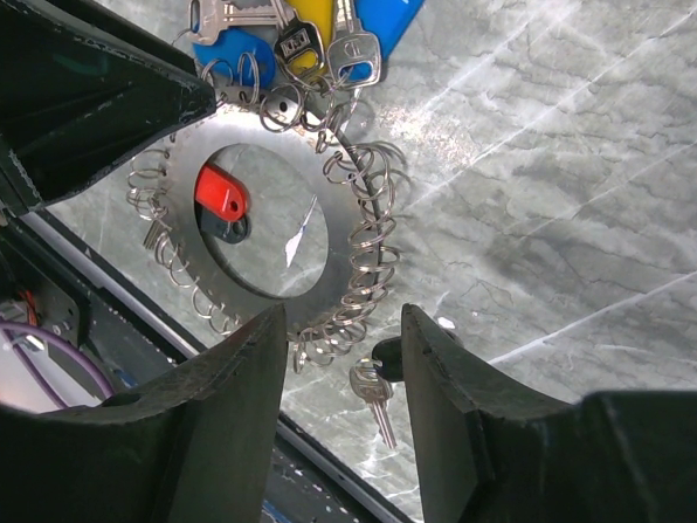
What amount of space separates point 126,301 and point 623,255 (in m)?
0.335

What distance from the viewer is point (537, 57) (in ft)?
0.506

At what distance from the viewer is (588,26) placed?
0.144 meters

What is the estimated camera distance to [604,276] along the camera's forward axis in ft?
0.559

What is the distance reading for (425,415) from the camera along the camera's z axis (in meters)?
0.095

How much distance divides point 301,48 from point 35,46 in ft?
0.320

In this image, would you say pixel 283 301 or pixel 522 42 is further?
pixel 283 301

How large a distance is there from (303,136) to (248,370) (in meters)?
0.139

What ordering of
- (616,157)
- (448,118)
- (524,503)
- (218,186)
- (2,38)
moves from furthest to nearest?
(218,186), (448,118), (616,157), (2,38), (524,503)

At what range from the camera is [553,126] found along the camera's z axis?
16.0cm

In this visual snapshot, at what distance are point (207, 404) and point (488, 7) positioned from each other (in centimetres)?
15.5

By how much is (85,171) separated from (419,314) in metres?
0.128

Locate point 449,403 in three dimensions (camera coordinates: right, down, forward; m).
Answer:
(0.016, 0.022, 0.072)

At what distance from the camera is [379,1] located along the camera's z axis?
17.1 centimetres

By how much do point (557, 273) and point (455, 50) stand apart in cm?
9.3

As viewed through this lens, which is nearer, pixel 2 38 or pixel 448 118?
pixel 2 38

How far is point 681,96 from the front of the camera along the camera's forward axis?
5.47 inches

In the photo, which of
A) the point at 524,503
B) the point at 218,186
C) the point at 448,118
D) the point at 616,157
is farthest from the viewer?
the point at 218,186

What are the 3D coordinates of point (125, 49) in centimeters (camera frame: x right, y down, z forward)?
(-7.4, -7.1, 15.3)

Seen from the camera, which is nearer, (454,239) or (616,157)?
(616,157)

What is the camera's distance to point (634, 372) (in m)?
0.178

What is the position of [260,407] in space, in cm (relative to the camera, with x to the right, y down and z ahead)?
(-2.1, 3.5, 11.0)

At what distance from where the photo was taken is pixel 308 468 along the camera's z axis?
12.37 inches
